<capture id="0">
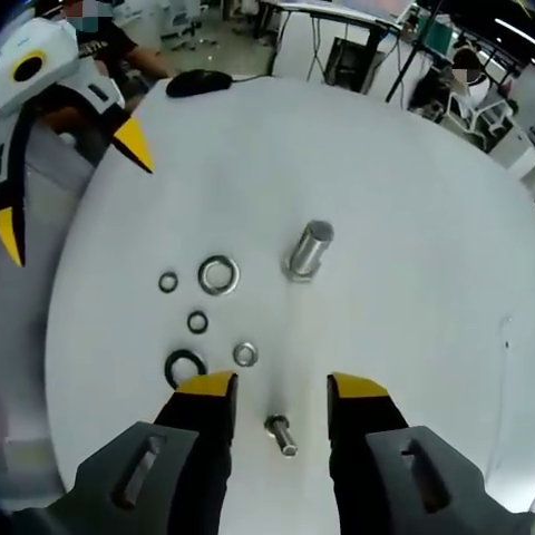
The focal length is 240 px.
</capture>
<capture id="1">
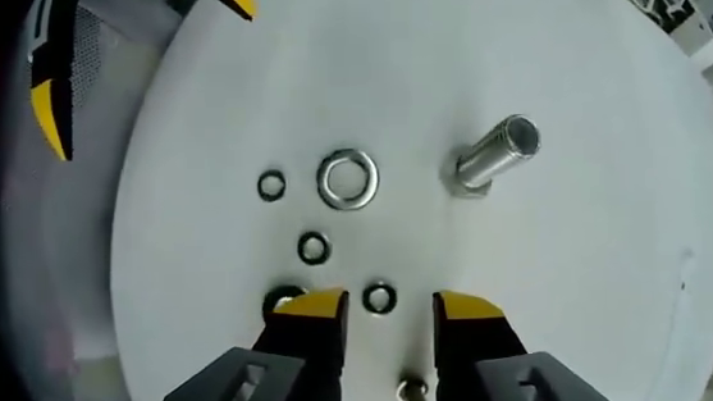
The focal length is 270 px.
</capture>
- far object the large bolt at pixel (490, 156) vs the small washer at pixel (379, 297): The small washer.
